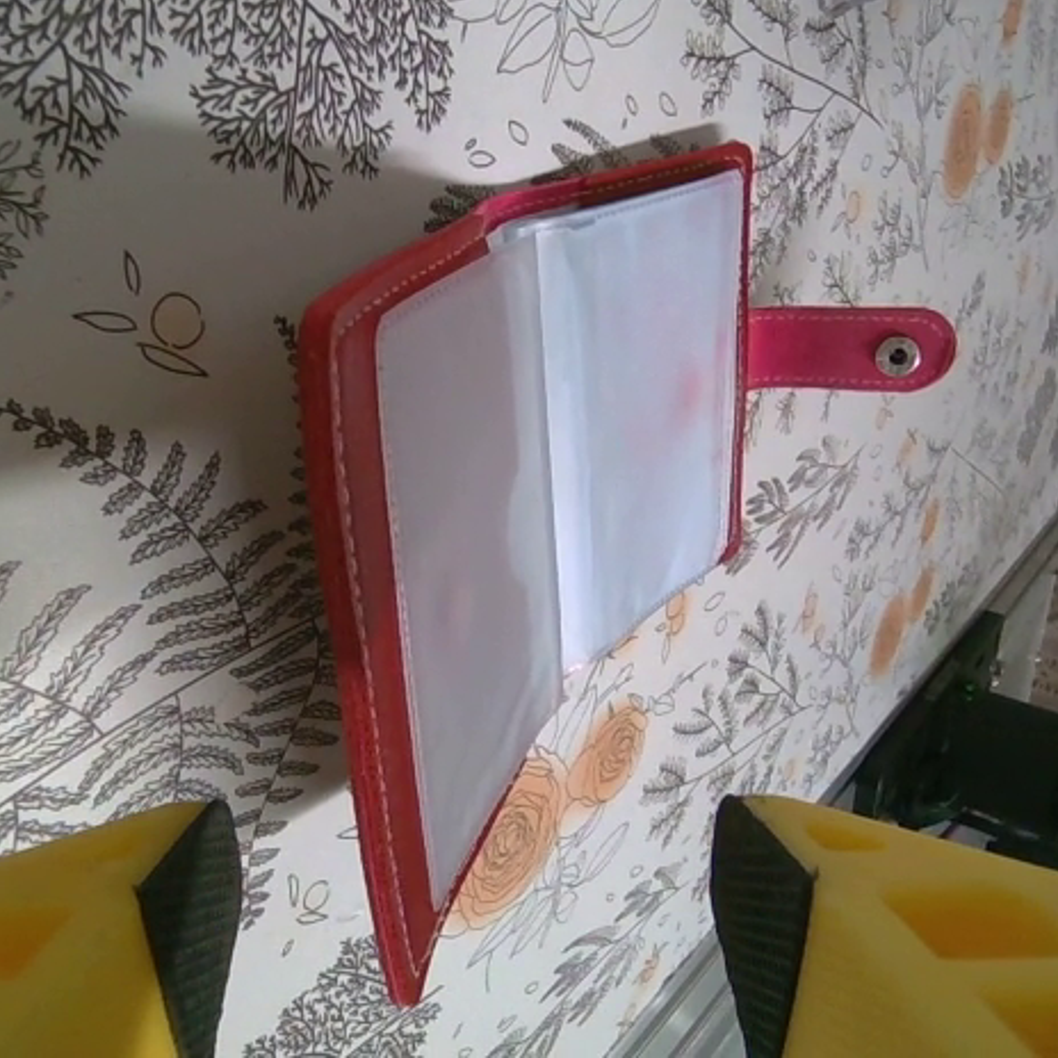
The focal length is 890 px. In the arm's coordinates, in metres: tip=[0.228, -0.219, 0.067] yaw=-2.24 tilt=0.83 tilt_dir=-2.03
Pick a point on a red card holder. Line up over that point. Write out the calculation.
Red card holder: pixel (521, 536)
Going straight down, the gripper lands at: (340, 759)
Gap right in the picture ≈ 0.053 m
Gap up in the picture ≈ 0.012 m
Picture right, in the arm's axes = (cos(yaw), sin(yaw)) = (cos(-2.24), sin(-2.24)) = (-0.620, -0.784)
Picture up, in the arm's axes = (-sin(yaw), cos(yaw)) = (0.784, -0.620)
Move = gap right × picture right + gap up × picture up = 0.053 × (-0.620, -0.784) + 0.012 × (0.784, -0.620) = (-0.023, -0.049) m
Goal = tip + move = (0.228, -0.219) + (-0.023, -0.049) = (0.205, -0.268) m
Distance to move = √((-0.023)² + (-0.049)²) = 0.054 m
Already lined up (within 0.02 m)? 0.054 ≥ 0.02, so no
